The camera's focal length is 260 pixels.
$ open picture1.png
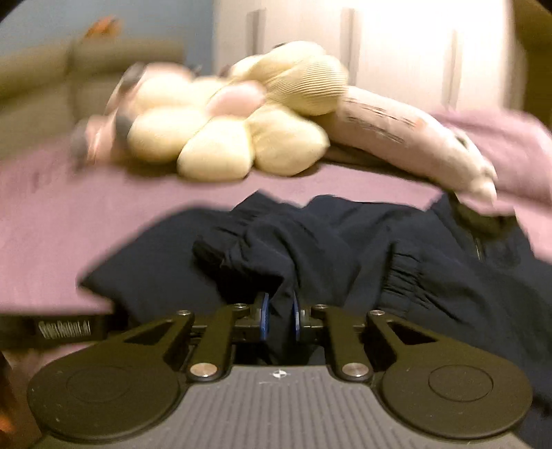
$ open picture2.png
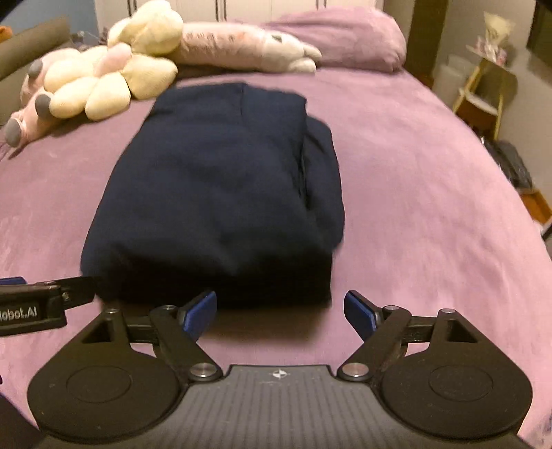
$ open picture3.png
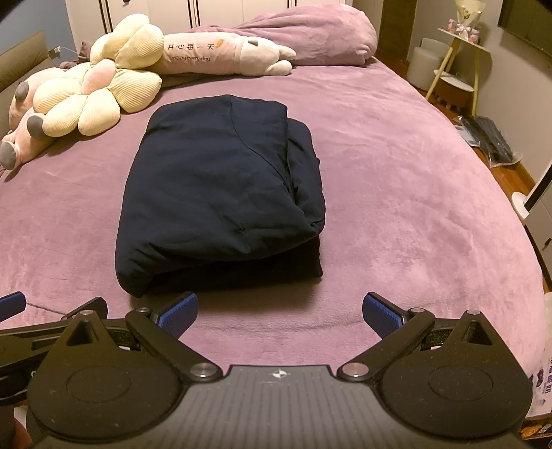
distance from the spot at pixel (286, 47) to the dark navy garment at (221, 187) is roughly 0.74 m
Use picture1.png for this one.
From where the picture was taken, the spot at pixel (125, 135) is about 0.48 m away.
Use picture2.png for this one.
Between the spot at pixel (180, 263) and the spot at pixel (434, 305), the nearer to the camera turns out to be the spot at pixel (180, 263).
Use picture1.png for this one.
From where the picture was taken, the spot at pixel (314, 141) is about 0.49 m away.
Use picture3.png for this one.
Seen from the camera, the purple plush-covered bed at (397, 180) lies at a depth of 0.40 m.
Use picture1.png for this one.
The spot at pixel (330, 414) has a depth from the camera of 0.04 m.
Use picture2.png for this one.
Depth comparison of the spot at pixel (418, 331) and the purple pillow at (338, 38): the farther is the purple pillow at (338, 38).
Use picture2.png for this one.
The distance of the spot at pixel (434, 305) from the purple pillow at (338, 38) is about 0.84 m.
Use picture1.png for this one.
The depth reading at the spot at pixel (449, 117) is 0.59 m.
